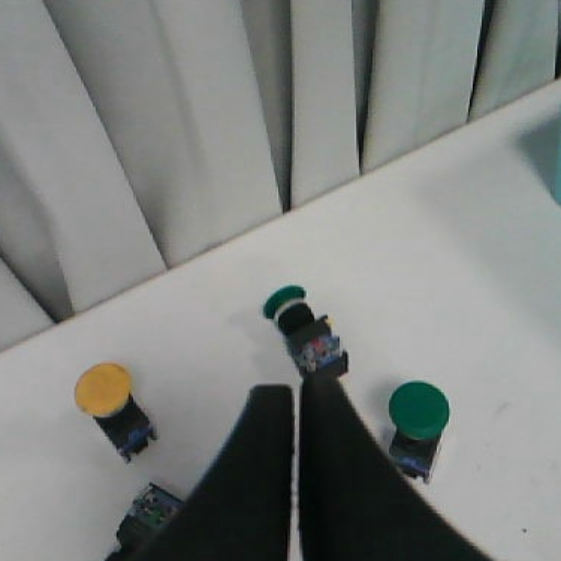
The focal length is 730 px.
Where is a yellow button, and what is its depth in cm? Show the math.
Position in the image: (103, 388)
Opposite edges: (75, 389), (130, 389)
Apparent span = 130 - 75 = 55 px
Actual span ≈ 3.7 cm
Distance = focal length · actual span / apparent span = 730 · 3.7 / 55 = 49.1 cm
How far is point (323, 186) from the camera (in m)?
0.678
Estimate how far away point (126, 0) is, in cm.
44.3
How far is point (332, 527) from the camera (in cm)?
7.9
